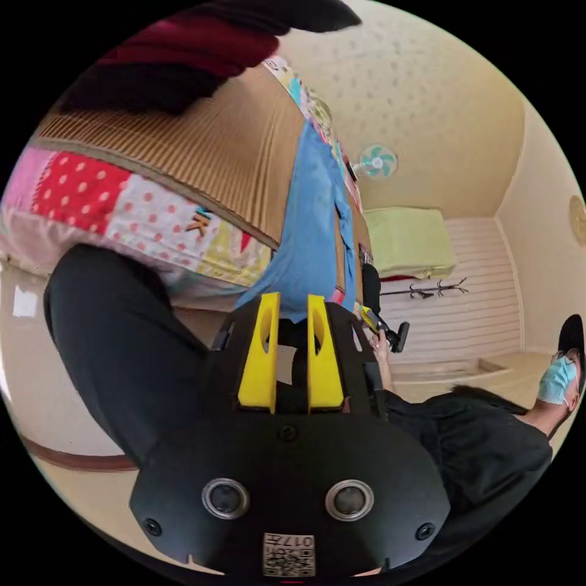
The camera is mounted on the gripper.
Prompt: The spot at (306, 171) is how far from the camera? Give it in cm. Round it.
Response: 39

Prompt: Tell me how far it is between the spot at (306, 171) and the spot at (393, 325). Give it in cm. Round it.
Response: 223

Prompt: Answer this for the image: the spot at (393, 325) closer to the camera than the spot at (291, 161)? Return a boolean.
Response: False

